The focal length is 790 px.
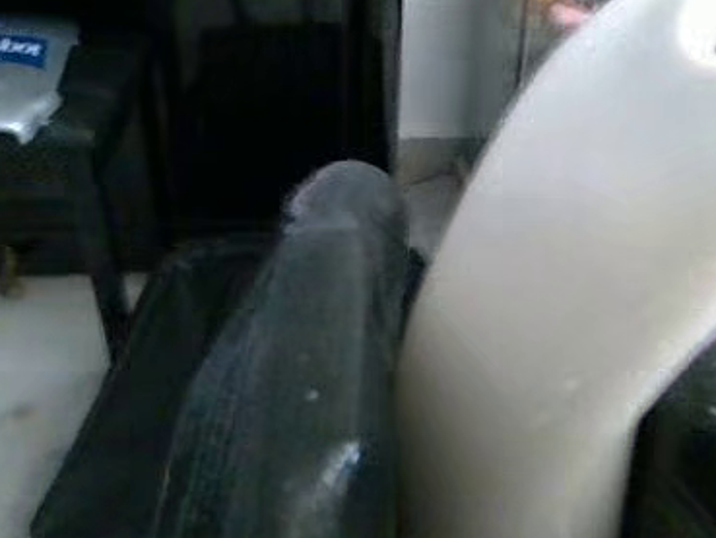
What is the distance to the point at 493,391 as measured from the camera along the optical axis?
6.1 cm

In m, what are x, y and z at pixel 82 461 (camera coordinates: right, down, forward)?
(-0.250, 0.175, 0.737)

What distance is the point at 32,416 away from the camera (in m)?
1.06

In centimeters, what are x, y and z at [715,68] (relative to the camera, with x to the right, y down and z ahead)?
(2.9, -1.6, 6.0)

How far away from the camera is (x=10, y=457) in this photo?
1.01 meters

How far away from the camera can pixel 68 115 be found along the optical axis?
81.1 cm

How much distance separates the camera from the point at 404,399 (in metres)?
0.07

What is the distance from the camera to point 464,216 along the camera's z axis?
0.212 feet

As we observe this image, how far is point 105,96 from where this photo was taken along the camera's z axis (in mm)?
852

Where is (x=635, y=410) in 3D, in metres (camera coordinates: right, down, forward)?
(0.021, 0.011, 0.059)

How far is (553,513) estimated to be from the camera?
63 millimetres

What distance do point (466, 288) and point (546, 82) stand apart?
19mm

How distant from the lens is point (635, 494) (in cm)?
6.5
